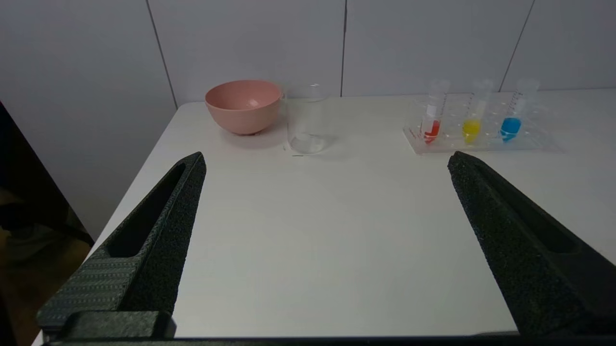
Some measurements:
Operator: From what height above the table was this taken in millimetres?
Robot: About 332 mm.
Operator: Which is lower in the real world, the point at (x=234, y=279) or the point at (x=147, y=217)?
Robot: The point at (x=234, y=279).
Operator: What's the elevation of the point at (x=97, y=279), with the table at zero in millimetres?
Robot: About 273 mm.
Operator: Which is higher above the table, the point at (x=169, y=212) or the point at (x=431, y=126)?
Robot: The point at (x=169, y=212).
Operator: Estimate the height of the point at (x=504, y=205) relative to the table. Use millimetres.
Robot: About 266 mm.
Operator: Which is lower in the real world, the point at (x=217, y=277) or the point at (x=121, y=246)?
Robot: The point at (x=217, y=277).
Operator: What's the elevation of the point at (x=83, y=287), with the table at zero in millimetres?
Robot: About 273 mm.
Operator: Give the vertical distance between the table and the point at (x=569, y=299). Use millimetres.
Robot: About 269 mm.
